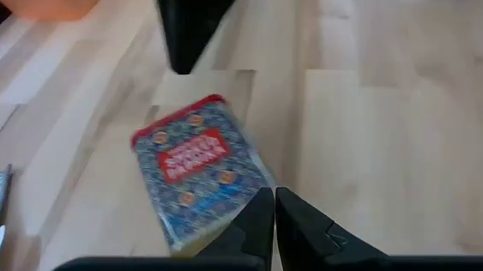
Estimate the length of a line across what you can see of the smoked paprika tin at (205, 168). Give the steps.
Actual size ≈ 6.1 cm
Edges: (149, 197), (251, 146)
Apparent size = sqrt((251 - 149)^2 + (197 - 146)^2) = 114 px
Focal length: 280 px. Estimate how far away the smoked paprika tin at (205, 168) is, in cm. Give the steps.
Depth = focal length * actual size / apparent size = 280 * 6.1 / 114 = 15.0 cm
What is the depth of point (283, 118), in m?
0.218
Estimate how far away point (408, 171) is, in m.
0.180
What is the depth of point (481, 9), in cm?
25.6
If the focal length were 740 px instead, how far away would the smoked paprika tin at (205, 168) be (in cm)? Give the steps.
Depth = focal length * actual size / apparent size = 740 * 6.1 / 114 = 39.6 cm
